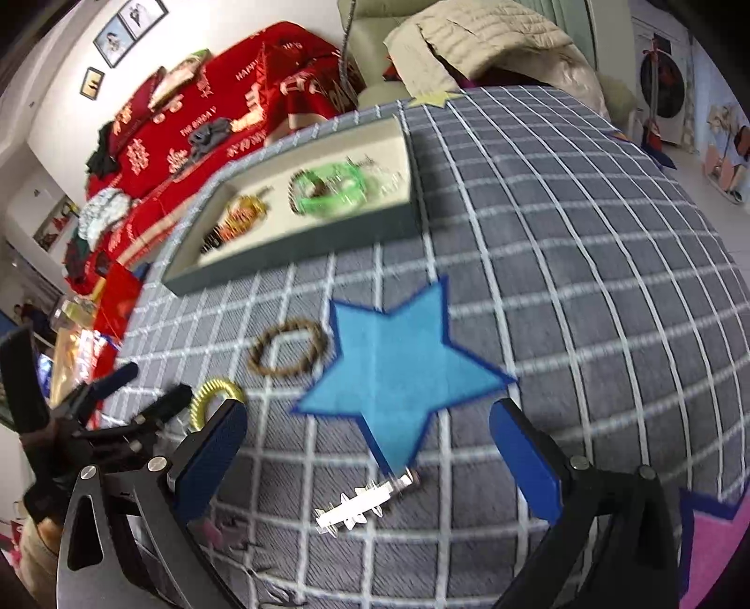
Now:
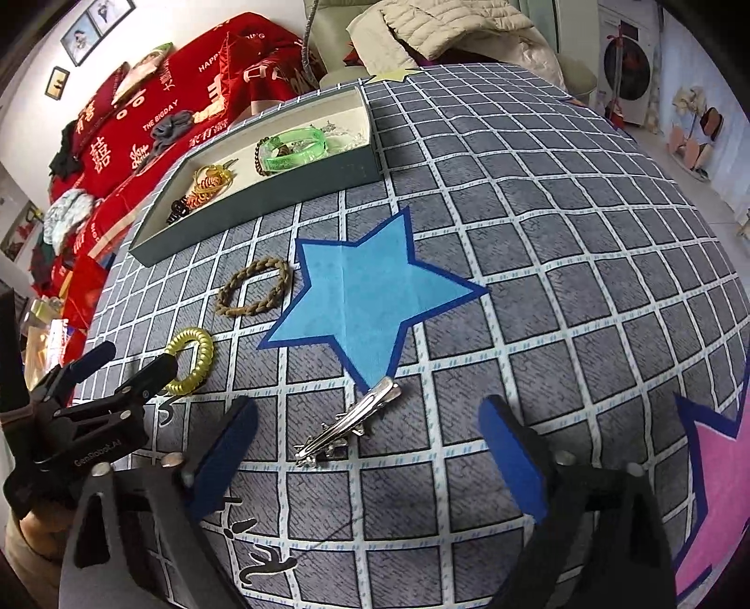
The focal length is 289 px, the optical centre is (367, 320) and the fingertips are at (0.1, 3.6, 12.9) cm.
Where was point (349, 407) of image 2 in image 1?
[370, 484]
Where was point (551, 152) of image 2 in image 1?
[597, 205]
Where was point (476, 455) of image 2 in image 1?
[480, 542]
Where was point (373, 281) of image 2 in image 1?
[405, 360]
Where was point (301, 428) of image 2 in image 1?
[324, 497]
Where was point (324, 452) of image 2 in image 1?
[344, 525]
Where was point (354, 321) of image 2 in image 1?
[382, 400]
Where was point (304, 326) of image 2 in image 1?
[334, 398]
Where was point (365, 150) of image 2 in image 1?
[404, 206]
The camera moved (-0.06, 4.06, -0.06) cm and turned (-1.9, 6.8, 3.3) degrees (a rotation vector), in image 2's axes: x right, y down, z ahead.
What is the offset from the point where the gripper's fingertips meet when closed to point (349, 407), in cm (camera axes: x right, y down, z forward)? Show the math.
Same point in image 1: (370, 484)
Lens distortion: too large to triangulate
Depth by eye ≈ 13.5 cm
Right of the camera = (x - centre x) * depth / focal length = (349 - 367) * 13.5 / 289 = -0.8 cm
Down from the camera = (y - centre y) * depth / focal length = (407 - 320) * 13.5 / 289 = 4.1 cm
From the fingertips = (right, down, depth) - fingertips = (-0.8, 4.1, 13.5) - (0.1, 3.6, 12.9) = (-0.9, 0.5, 0.6) cm
Between the fingers? yes
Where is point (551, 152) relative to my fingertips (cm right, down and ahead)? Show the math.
Same point in image 1: (597, 205)
Lens distortion: too large to triangulate
Depth by eye ≈ 19.3 cm
Right of the camera ≈ 17.1 cm
Down from the camera ≈ -15.6 cm
From the fingertips = (right, down, depth) - fingertips = (17.1, -15.6, 19.3) - (0.1, 3.6, 12.9) = (17.0, -19.2, 6.4) cm
Between the fingers? no
